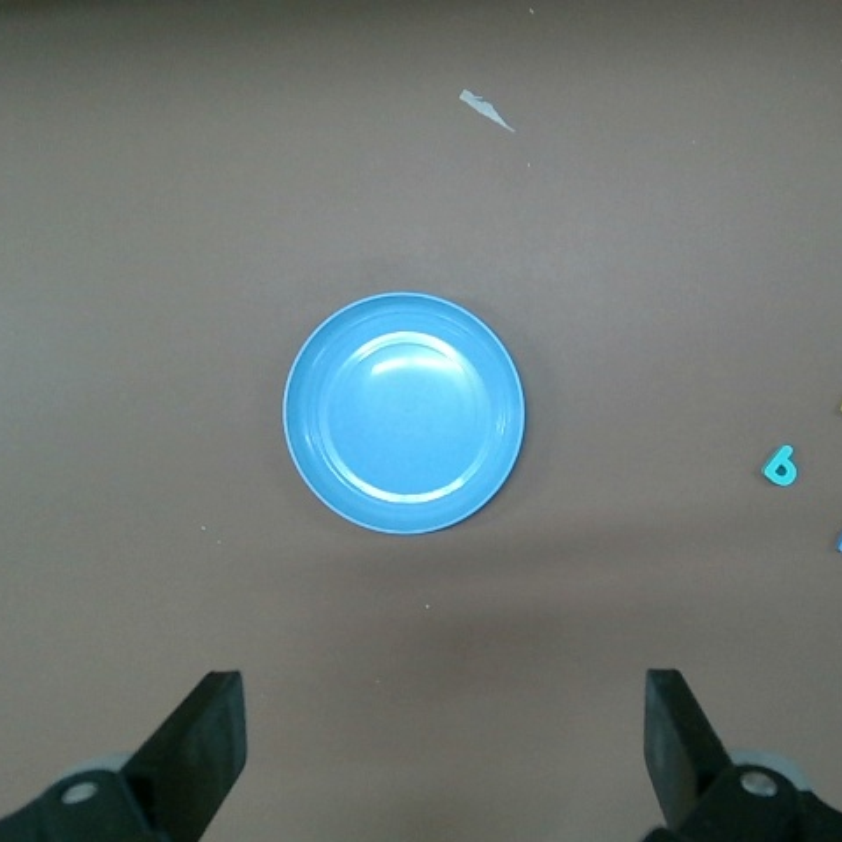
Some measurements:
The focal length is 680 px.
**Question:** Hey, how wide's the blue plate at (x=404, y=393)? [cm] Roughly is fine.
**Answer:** I'd say 20 cm.

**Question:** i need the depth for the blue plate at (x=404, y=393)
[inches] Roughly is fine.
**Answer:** About 22 in.

